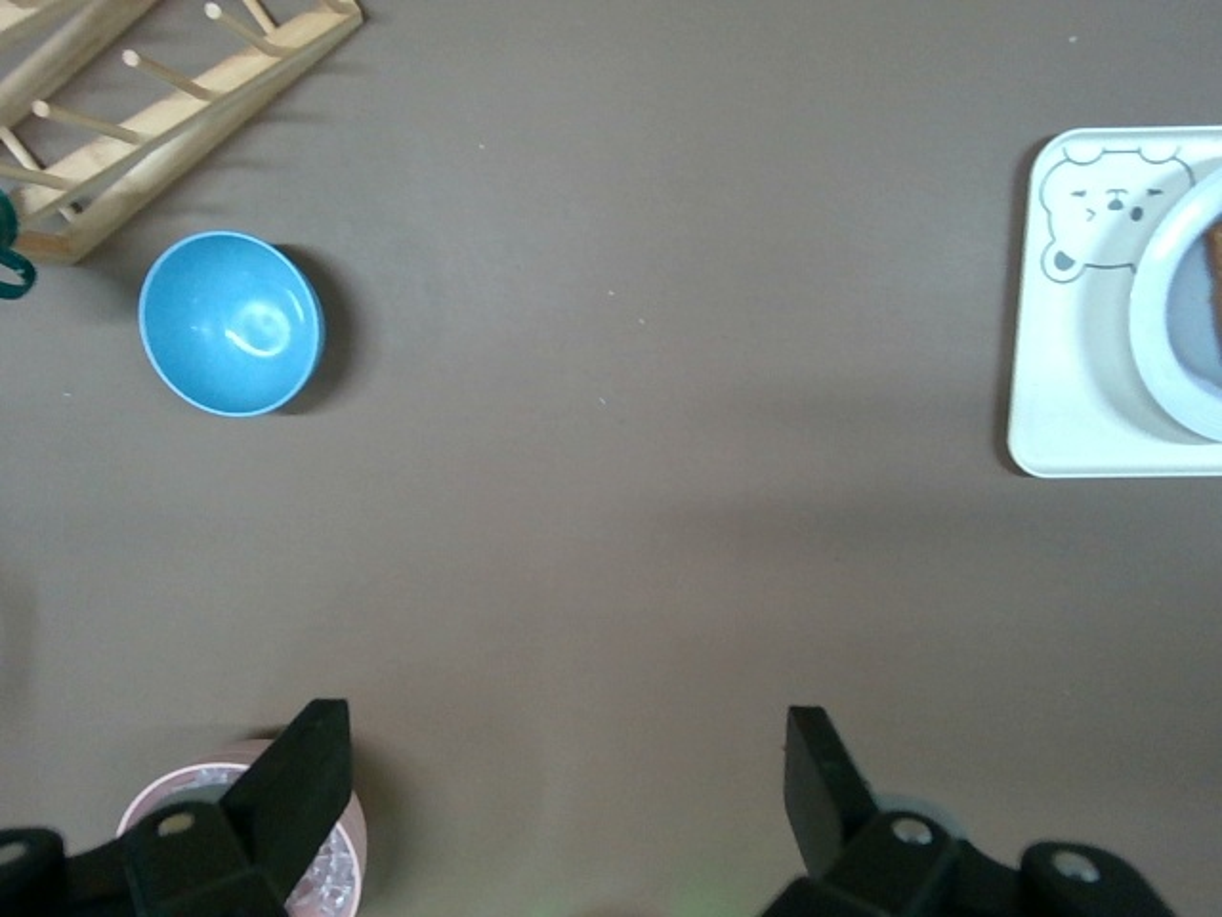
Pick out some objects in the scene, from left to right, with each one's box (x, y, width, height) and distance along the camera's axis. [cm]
green mug: [0, 191, 36, 109]; 49.8 cm
wooden dish rack: [0, 0, 363, 264]; 57.2 cm
pink cup: [116, 739, 251, 178]; 65.8 cm
blue bowl: [139, 231, 186, 185]; 58.0 cm
white tray: [1008, 126, 214, 352]; 59.9 cm
white plate: [1130, 172, 92, 269]; 58.9 cm

